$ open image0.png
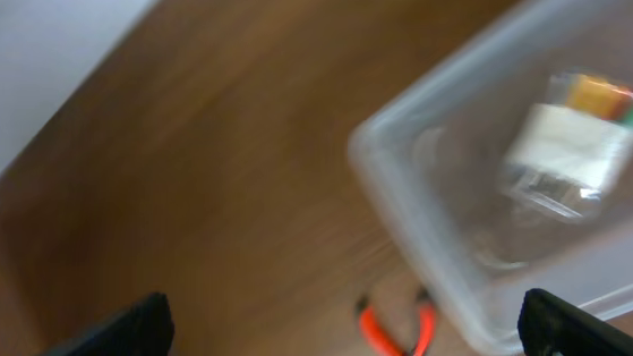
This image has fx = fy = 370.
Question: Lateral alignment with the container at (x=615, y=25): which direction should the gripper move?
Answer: Right.

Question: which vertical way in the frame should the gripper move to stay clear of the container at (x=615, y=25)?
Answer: Down.

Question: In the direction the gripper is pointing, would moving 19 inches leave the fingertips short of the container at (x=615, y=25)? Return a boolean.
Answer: False

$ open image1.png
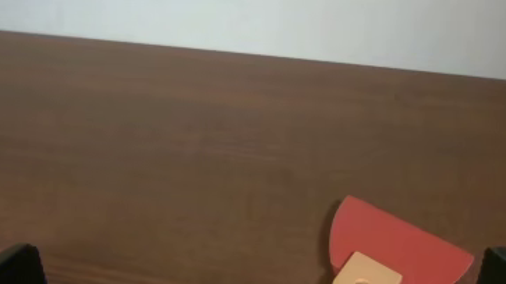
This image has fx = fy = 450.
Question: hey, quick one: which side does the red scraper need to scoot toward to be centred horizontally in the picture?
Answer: Left.

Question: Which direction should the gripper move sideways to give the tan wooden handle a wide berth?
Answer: Left.

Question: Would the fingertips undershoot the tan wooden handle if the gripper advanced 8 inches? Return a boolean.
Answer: False

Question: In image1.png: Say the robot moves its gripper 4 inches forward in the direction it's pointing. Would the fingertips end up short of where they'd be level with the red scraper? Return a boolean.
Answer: True

